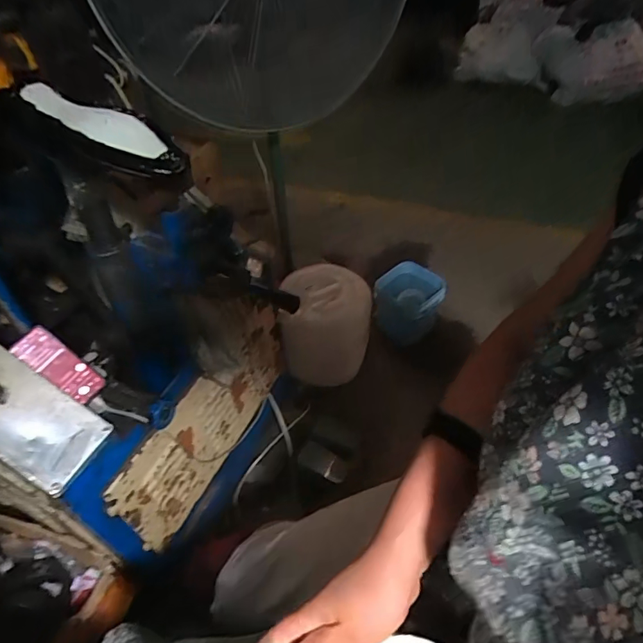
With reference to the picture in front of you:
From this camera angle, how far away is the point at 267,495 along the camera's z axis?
1.355 metres

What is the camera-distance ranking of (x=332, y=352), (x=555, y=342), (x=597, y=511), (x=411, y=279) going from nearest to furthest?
1. (x=597, y=511)
2. (x=555, y=342)
3. (x=332, y=352)
4. (x=411, y=279)

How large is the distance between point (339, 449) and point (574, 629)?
1161 millimetres

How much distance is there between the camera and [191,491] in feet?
3.363

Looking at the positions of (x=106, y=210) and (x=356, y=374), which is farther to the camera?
(x=356, y=374)

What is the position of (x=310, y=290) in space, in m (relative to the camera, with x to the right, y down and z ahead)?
(-0.035, -0.102, 1.488)

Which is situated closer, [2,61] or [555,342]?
[555,342]

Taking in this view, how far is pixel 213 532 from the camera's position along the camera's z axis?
1.260 m

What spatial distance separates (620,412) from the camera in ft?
0.697

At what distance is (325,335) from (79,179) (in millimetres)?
948

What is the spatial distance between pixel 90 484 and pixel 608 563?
0.763 meters

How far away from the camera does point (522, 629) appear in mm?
261

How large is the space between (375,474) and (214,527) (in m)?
0.474

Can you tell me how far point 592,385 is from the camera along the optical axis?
224mm

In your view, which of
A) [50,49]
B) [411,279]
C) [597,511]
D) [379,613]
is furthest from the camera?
[411,279]

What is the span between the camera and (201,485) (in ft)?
3.485

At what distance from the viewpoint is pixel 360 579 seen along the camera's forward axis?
334 millimetres

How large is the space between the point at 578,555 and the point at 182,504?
92.6 cm

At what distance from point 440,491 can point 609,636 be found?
0.161m

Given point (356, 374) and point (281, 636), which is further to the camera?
point (356, 374)

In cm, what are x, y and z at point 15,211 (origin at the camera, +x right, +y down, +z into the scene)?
(-57.8, -20.8, 86.0)

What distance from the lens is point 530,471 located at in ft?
0.824

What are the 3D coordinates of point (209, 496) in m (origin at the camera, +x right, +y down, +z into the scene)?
(-0.284, 0.443, 1.154)
